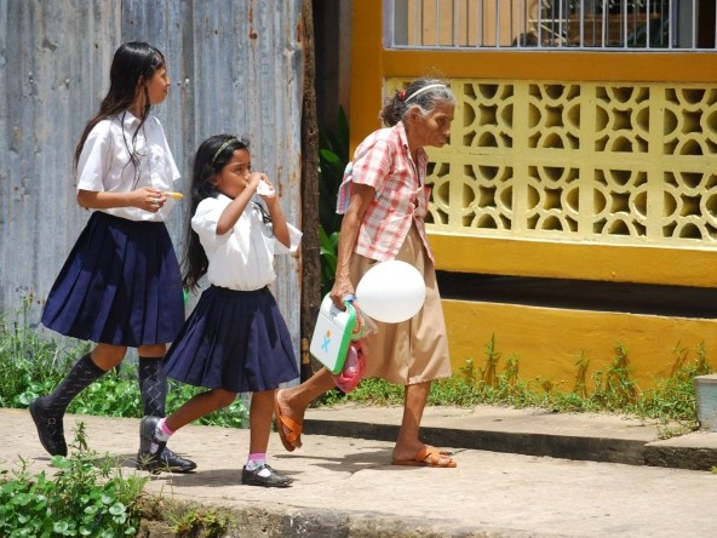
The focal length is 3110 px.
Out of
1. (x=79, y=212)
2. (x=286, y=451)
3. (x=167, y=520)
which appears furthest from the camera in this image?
(x=79, y=212)

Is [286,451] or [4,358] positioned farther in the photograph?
[4,358]

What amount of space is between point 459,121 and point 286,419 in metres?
3.32

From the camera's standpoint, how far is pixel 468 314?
15521 mm

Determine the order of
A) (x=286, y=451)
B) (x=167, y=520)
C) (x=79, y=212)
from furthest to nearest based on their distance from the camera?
(x=79, y=212) → (x=286, y=451) → (x=167, y=520)

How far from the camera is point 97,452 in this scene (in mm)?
13231

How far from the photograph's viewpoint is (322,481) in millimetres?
12320

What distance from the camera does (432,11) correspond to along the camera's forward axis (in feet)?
54.6

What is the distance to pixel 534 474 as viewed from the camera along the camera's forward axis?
1262 centimetres

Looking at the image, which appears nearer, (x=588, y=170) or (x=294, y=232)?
(x=294, y=232)

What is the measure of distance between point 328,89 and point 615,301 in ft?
6.24

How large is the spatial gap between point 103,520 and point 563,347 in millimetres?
4092

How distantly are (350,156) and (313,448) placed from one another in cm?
269

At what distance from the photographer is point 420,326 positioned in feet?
41.8

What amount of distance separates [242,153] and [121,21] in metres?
4.00

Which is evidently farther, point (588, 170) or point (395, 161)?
point (588, 170)

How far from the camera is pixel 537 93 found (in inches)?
604

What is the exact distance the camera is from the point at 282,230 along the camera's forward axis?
38.9 ft

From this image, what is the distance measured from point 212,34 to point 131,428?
201 cm

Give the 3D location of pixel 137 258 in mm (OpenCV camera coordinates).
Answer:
(-883, -41, 12434)

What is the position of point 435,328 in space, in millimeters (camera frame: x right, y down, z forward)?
(316, 246, 12772)

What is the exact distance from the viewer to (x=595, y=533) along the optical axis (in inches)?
405

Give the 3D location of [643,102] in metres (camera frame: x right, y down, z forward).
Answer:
(1.35, -0.79, 14.73)
